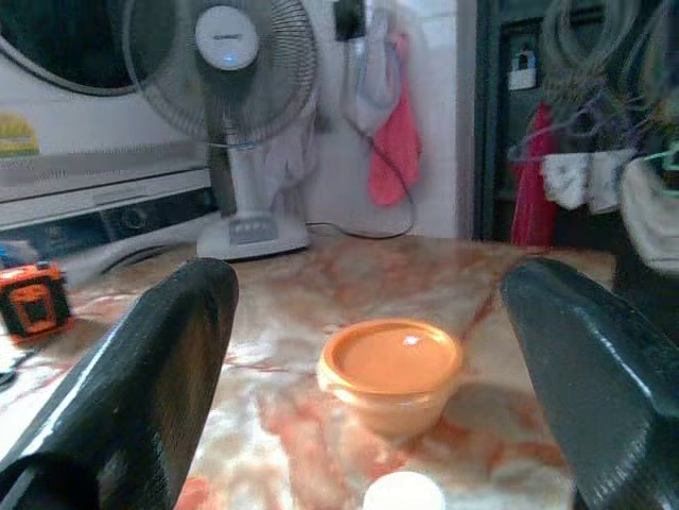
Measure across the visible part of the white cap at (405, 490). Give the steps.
Physical size ≈ 2.8 cm
Edges: (367, 490), (441, 490)
Size in pixels = 441 - 367 = 74 px
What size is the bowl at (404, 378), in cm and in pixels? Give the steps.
Physical size ≈ 11.9 cm
Edges: (332, 337), (445, 402)
Size in pixels = √((445 - 332)² + (402 - 337)²) = 130 px
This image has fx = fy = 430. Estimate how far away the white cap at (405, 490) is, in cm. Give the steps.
Depth = focal length × physical size / size in pixels = 430 × 2.8 / 74 = 16.3 cm
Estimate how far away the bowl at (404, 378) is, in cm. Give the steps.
Depth = focal length × physical size / size in pixels = 430 × 11.9 / 130 = 39.4 cm
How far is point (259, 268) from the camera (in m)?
0.79
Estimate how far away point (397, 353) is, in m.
0.40
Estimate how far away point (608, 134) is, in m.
0.76
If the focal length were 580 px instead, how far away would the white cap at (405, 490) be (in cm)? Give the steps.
Depth = focal length × physical size / size in pixels = 580 × 2.8 / 74 = 21.9 cm
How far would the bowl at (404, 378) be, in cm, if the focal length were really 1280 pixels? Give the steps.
Depth = focal length × physical size / size in pixels = 1280 × 11.9 / 130 = 117.2 cm
